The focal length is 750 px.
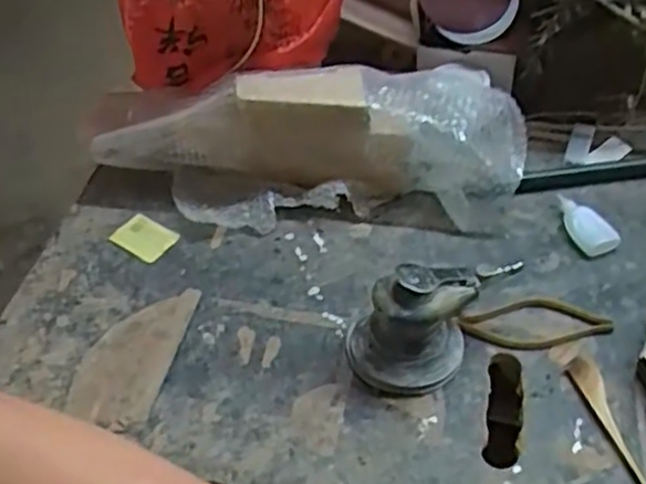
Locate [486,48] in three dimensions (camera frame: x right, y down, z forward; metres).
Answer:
(0.207, -0.246, 0.957)

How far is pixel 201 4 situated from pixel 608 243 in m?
0.54

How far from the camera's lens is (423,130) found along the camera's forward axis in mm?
871

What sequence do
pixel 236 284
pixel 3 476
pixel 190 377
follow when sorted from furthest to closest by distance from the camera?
pixel 236 284
pixel 190 377
pixel 3 476

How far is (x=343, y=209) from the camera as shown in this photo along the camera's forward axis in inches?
36.05

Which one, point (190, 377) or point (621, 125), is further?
point (621, 125)

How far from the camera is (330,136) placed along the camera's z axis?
894 mm

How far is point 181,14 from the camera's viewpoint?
0.85 metres

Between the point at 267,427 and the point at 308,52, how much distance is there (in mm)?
489

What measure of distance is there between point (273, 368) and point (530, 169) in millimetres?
431

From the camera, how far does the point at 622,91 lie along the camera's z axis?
974 millimetres

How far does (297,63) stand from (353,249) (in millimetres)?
255

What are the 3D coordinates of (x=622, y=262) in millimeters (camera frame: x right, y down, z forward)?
(337, 23, 857)

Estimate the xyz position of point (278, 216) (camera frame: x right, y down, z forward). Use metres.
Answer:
(-0.056, -0.032, 0.926)

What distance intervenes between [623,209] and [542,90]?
201 mm

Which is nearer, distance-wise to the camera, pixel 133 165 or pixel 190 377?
pixel 190 377

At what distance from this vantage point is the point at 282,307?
83.5cm

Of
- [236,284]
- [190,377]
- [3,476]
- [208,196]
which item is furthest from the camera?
[208,196]

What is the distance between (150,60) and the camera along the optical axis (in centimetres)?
90.3

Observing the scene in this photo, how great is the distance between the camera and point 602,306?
815 mm

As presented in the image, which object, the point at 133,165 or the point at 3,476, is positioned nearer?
the point at 3,476

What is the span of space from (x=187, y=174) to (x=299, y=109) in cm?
19.0

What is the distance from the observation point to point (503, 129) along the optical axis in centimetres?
88.9
